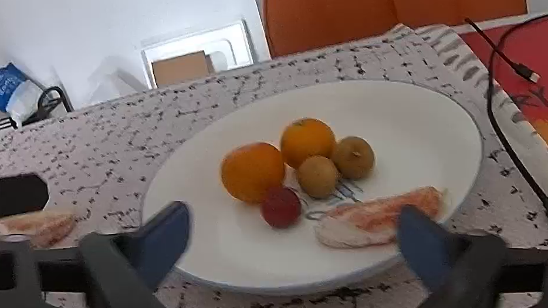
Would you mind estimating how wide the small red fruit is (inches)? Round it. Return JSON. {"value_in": 1}
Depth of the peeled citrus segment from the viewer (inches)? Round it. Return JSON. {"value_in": 8}
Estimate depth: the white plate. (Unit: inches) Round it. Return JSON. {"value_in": 11}
